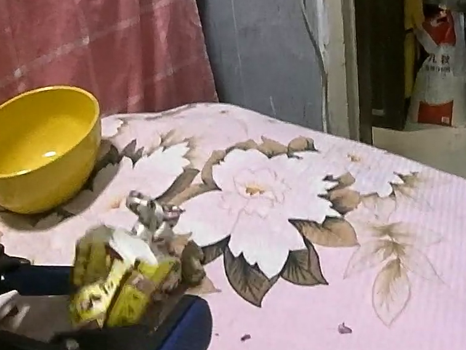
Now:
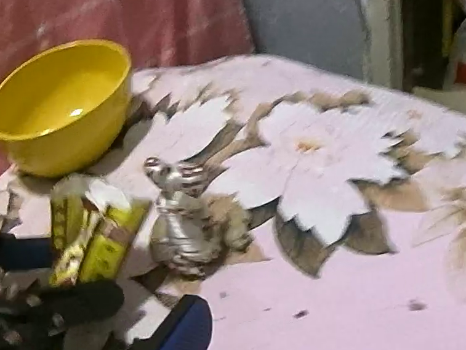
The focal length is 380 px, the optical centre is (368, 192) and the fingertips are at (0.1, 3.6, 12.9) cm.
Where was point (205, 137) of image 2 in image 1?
[166, 181]
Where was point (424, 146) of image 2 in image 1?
[359, 187]
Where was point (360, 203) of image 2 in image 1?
[298, 240]
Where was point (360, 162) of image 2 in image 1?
[300, 203]
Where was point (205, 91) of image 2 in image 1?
[167, 138]
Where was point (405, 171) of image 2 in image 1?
[339, 211]
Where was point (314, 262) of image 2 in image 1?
[258, 292]
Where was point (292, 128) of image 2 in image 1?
[242, 174]
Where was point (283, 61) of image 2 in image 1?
[239, 109]
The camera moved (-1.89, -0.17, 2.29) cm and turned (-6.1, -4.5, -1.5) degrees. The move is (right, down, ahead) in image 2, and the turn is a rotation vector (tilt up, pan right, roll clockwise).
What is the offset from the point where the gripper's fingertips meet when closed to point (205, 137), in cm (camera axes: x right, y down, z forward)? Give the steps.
Match in image 1: (166, 181)
Lens distortion: too large to triangulate
Depth: about 24.0 cm
Right of the camera: about -11.1 cm
Down from the camera: about -3.8 cm
Offset = (right, down, depth) - fingertips = (-11.1, -3.8, 24.0) - (0.1, 3.6, 12.9) = (-11.2, -7.4, 11.1) cm
Between the fingers? no
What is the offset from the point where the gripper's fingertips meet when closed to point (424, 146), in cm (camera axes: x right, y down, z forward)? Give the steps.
Match in image 1: (359, 187)
Lens distortion: small
With the camera's turn undone = (359, 187) rotated by (6.1, 4.5, 1.5) degrees = (390, 146)
Shift in x = 390 - 424 = -34 px
Pixels from centre = 390 - 368 = 22 px
Depth = (focal length * move right - pixels from centre * move ahead) / shift = (380 * (-1.89) - 22 * 2.29) / (-34) = (-718.2 - 50.38) / (-34) = -768.58 / (-34) = 22.6 cm
Right of the camera = (x - centre x) * depth / focal length = (424 - 368) * 22.6 / 380 = 3.3 cm
Down from the camera = (y - centre y) * depth / focal length = (146 - 192) * 22.6 / 380 = -2.7 cm
Offset = (right, down, depth) - fingertips = (3.3, -2.7, 22.6) - (0.1, 3.6, 12.9) = (3.2, -6.3, 9.7) cm
Between the fingers? no
